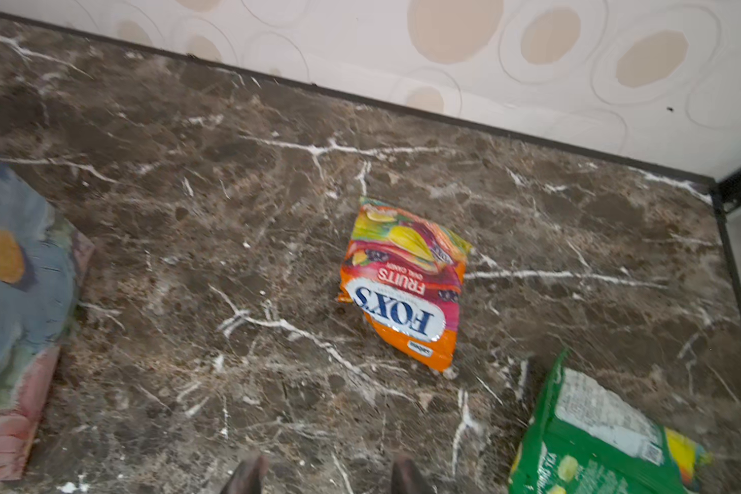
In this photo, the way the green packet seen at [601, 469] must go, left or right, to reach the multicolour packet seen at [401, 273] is left.
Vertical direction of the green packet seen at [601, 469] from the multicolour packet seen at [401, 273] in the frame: down
